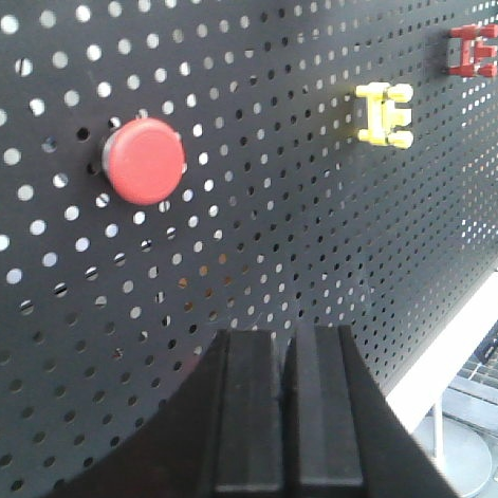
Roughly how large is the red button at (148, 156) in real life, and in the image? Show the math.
Actual size ≈ 4.0 cm
Edges: (114, 190), (175, 130)
Size in the image = √((175 - 114)² + (190 - 130)²) = 86 px
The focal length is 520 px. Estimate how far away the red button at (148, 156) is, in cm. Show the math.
Depth = focal length × actual size / size in the image = 520 × 4.0 / 86 = 24.2 cm
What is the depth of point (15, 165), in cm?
21.2
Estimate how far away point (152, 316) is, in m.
0.277
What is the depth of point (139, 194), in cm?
23.1
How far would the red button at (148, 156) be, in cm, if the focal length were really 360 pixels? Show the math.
Depth = focal length × actual size / size in the image = 360 × 4.0 / 86 = 16.7 cm
